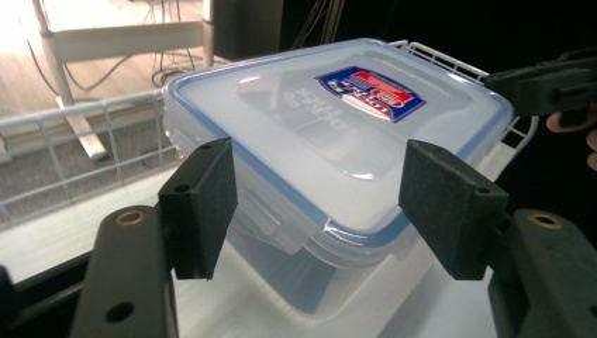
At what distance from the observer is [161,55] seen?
2150 mm

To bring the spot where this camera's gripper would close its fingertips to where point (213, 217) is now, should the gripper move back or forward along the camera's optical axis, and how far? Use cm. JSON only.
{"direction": "back", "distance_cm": 2.6}

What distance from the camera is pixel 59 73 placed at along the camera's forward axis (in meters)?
1.282

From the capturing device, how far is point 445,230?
0.083 metres

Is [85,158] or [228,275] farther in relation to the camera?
[85,158]

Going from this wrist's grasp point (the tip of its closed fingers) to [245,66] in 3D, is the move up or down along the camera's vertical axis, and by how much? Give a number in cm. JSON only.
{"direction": "up", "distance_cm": 7.5}

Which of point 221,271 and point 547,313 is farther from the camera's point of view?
point 221,271

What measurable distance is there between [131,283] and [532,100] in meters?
0.235

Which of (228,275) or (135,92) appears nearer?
(228,275)

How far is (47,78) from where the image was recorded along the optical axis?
5.006 ft

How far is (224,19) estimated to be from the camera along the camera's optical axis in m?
1.601

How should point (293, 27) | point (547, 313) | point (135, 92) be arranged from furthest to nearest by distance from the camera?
1. point (135, 92)
2. point (293, 27)
3. point (547, 313)

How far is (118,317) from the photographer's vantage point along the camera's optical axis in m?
0.049

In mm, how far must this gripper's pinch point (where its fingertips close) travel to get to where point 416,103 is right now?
140

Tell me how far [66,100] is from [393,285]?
1.591 m

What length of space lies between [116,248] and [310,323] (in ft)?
0.990

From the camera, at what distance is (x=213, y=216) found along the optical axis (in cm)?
8.6

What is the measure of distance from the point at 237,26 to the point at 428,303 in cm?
153.2

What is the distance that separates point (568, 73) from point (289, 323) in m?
0.308

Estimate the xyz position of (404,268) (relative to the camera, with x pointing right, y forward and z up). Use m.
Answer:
(0.138, 0.398, -0.129)

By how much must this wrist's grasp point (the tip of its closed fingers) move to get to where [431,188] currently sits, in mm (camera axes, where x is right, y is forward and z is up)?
(29, -22, -4)

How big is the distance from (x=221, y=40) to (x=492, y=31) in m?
1.408

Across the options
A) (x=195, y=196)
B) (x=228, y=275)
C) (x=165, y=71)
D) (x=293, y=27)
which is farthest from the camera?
(x=165, y=71)

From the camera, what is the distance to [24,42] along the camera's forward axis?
1684 millimetres

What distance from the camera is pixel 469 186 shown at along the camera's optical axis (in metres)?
0.074

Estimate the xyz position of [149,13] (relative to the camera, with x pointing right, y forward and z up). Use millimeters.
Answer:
(-894, 1824, 938)

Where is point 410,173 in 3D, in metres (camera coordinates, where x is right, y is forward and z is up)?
(0.037, 0.102, -0.002)
